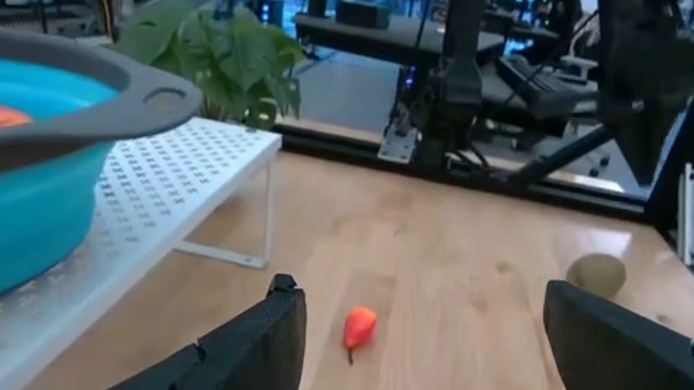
1. Check whether the distance from the camera to the spot at (570,324) is below 60 millimeters.
Nope
2. between the spot at (393,150) and the spot at (193,334) which is further from camera
Looks like the spot at (393,150).
3. The spot at (615,16) from the spot at (393,150), distance?
Around 417 millimeters, point to point.
4. Determine whether the spot at (615,16) is positioned farther from the camera than the spot at (577,384).
Yep
5. Let me check the distance from the spot at (386,353) to the spot at (577,384).
It comes to 315 millimeters.
6. Given the spot at (212,21) and the spot at (386,353), return the one farther from the camera.
My answer is the spot at (212,21).
7. The spot at (570,324) is how far from the spot at (212,21)?
Somewhere around 449 millimeters.
